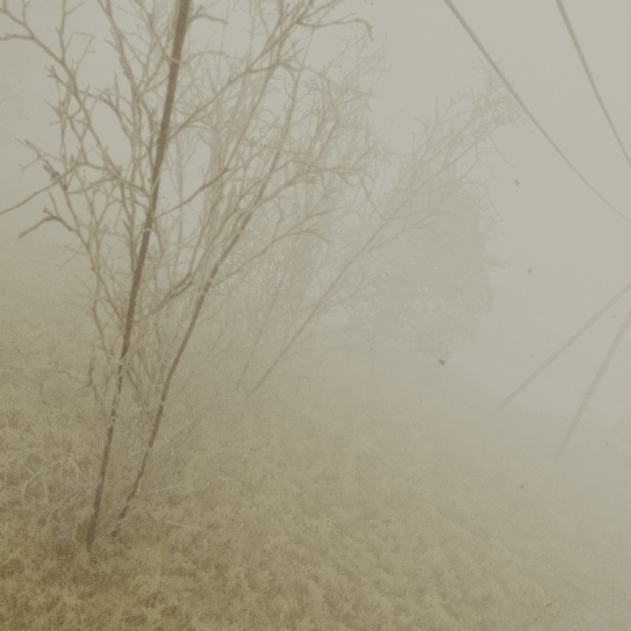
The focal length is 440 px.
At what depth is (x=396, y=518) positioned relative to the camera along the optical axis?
1190 centimetres

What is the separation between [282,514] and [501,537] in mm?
7660

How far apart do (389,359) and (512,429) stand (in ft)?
24.5

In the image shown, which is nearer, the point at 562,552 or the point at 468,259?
the point at 562,552

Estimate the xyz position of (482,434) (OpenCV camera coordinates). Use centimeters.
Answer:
(781, 557, 2108)

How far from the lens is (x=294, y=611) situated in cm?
855

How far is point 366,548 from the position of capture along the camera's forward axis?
1058 centimetres

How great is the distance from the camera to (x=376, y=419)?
1806cm

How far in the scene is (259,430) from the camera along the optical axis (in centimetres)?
1403

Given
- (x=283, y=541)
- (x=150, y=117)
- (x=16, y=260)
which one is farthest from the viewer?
(x=16, y=260)

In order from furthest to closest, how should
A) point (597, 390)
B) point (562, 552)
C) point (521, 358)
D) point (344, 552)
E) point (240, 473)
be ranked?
point (597, 390)
point (521, 358)
point (562, 552)
point (240, 473)
point (344, 552)

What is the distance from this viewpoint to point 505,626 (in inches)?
398

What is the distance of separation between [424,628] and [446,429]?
11176mm

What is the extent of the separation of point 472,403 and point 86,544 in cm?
2163

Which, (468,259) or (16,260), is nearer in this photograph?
(16,260)

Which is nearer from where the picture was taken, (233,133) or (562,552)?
(233,133)

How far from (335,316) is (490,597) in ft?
77.3

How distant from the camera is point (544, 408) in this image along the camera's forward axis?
112ft

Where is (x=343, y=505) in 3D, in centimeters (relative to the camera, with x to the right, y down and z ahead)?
(72, 499, 1174)

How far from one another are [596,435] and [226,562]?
30097 millimetres

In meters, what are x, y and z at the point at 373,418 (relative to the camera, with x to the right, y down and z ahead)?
(2.33, 4.15, 18.01)
